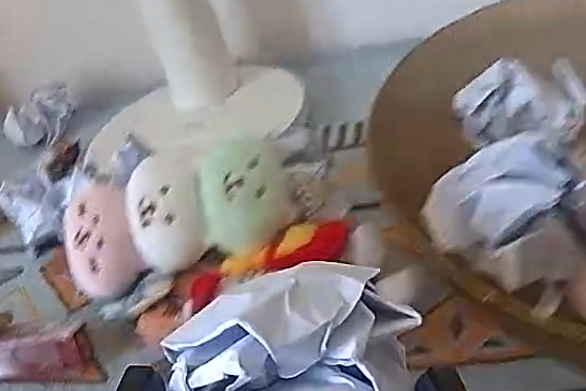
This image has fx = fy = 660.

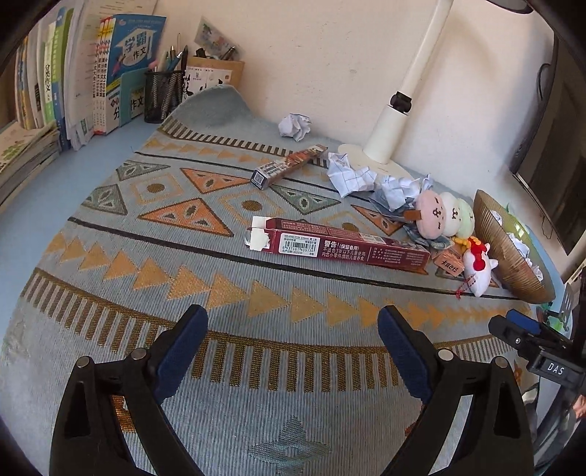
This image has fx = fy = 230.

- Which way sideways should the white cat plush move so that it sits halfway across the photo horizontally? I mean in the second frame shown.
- left
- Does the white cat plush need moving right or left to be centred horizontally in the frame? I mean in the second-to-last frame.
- right
